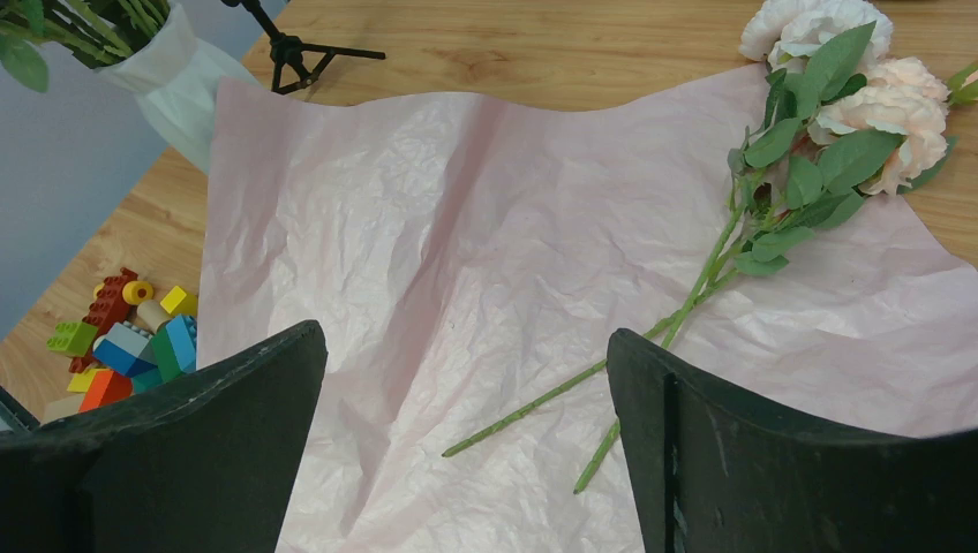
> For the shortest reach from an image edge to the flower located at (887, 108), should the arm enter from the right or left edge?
right
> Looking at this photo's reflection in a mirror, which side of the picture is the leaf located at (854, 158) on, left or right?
left
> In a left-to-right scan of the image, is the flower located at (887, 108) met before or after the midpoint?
after
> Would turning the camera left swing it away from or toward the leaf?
away from
